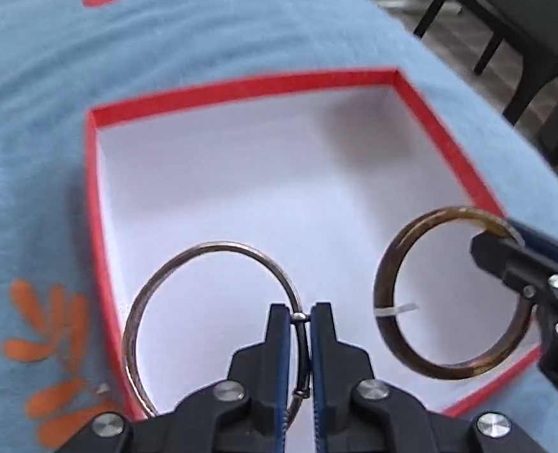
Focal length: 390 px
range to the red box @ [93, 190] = 17.5 centimetres
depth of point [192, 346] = 17.7 centimetres
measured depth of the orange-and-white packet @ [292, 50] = No orange-and-white packet in this image
